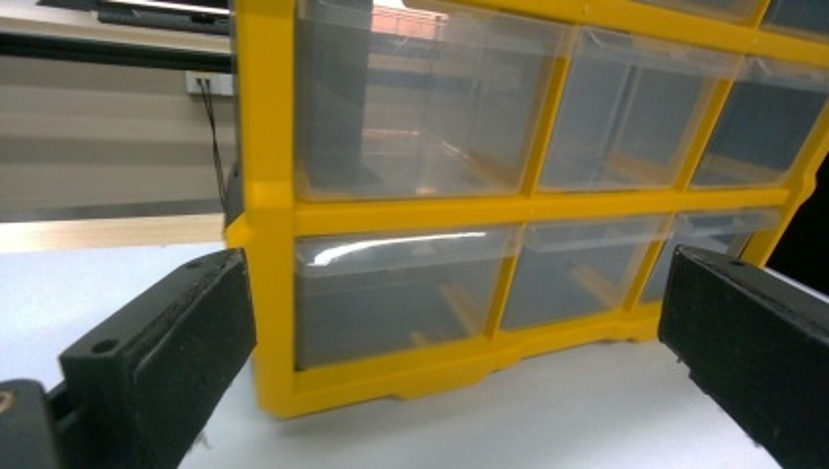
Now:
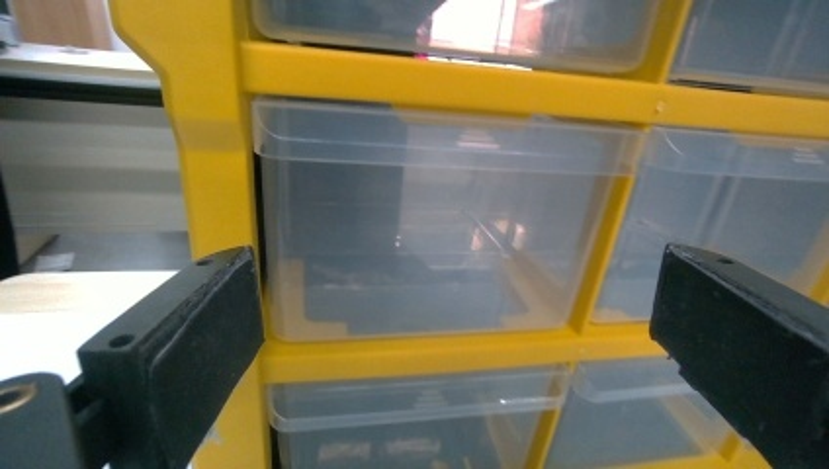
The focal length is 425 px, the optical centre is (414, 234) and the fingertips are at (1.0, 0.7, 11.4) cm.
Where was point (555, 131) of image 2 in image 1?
[515, 21]
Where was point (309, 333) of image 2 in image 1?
[328, 195]
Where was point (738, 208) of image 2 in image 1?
[638, 98]
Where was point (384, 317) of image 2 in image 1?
[380, 185]
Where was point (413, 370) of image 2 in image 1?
[408, 223]
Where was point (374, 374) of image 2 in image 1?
[378, 226]
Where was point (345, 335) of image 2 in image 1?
[353, 196]
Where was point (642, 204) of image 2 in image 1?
[573, 95]
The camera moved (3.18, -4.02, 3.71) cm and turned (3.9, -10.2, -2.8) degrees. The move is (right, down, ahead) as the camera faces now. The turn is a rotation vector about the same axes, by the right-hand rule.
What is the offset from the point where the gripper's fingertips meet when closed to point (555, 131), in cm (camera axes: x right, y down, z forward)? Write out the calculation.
Match in image 1: (515, 21)
Lens distortion: small
Corrected for the turn = (515, 21) rotated by (-3.9, 10.2, 2.8) degrees = (605, 51)
Disparity in y = 51 − 131 = -80 px
Pixels from centre = 51 − 234 = -183 px
Depth = (focal length × move down − pixels from centre × move ahead) ÷ disparity = (425 × (-4.02) − (-183) × 3.71) ÷ (-80) = (-1708.5 − (-678.93)) ÷ (-80) = -1029.57 ÷ (-80) = 12.9 cm
Right of the camera = (x − centre x) × depth ÷ focal length = (555 − 414) × 12.9 ÷ 425 = 4.3 cm
Down from the camera = (y − centre y) × depth ÷ focal length = (131 − 234) × 12.9 ÷ 425 = -3.1 cm
Offset = (right, down, depth) − fingertips = (4.3, -3.1, 12.9) − (1.0, 0.7, 11.4) = (3.3, -3.8, 1.5) cm
Would the fingertips close on that exact spot? no
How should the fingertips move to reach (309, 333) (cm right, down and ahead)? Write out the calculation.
Match in image 1: (328, 195)
Lens distortion: small
Corrected for the turn = (328, 195) rotated by (-3.9, 10.2, 2.8) degrees = (406, 222)
Disparity in y = 222 − 333 = -111 px
Pixels from centre = 222 − 234 = -12 px
Depth = (focal length × move down − pixels from centre × move ahead) ÷ disparity = (425 × (-4.02) − (-12) × 3.71) ÷ (-111) = (-1708.5 − (-44.52)) ÷ (-111) = -1663.98 ÷ (-111) = 15.0 cm
Right of the camera = (x − centre x) × depth ÷ focal length = (309 − 414) × 15.0 ÷ 425 = -3.7 cm
Down from the camera = (y − centre y) × depth ÷ focal length = (333 − 234) × 15.0 ÷ 425 = 3.5 cm
Offset = (right, down, depth) − fingertips = (-3.7, 3.5, 15.0) − (1.0, 0.7, 11.4) = (-4.7, 2.8, 3.6) cm
Would the fingertips close on that exact spot? no
